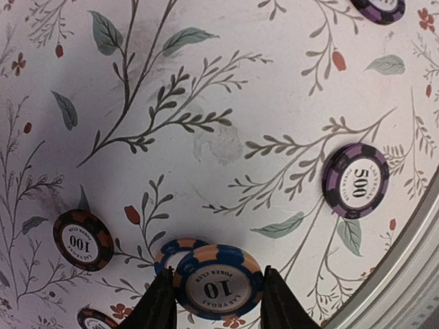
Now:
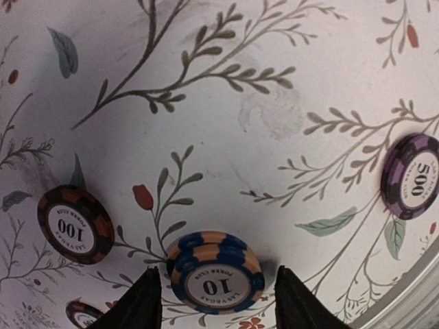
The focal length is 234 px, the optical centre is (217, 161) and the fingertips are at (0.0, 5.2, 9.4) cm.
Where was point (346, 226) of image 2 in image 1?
[297, 228]
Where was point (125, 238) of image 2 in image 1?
[122, 248]
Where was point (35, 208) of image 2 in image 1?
[51, 229]
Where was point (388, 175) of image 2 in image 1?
[326, 183]
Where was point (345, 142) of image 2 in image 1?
[281, 160]
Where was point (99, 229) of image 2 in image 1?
[101, 241]
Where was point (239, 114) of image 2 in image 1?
[193, 149]
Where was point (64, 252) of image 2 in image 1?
[75, 263]
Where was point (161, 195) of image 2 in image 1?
[145, 212]
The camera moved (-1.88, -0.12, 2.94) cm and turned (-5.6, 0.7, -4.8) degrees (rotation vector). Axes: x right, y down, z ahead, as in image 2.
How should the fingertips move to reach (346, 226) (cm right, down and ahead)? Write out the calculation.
In image 1: (297, 228)
Lens distortion: too large to triangulate
Depth by eye ≈ 9.0 cm
Right of the camera ≈ 5.7 cm
Down from the camera ≈ 2.9 cm
Offset = (right, down, depth) − fingertips = (5.7, 2.9, 9.0) − (0.0, 5.2, 9.4) = (5.7, -2.3, -0.4) cm
Is that point where the fingertips would close? no
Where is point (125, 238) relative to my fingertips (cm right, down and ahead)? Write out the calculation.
In image 1: (122, 248)
Lens distortion: too large to triangulate
Depth by eye ≈ 9.5 cm
Right of the camera ≈ -4.1 cm
Down from the camera ≈ 3.4 cm
Offset = (right, down, depth) − fingertips = (-4.1, 3.4, 9.5) − (0.0, 5.2, 9.4) = (-4.1, -1.8, 0.1) cm
Is that point where the fingertips would close? maybe
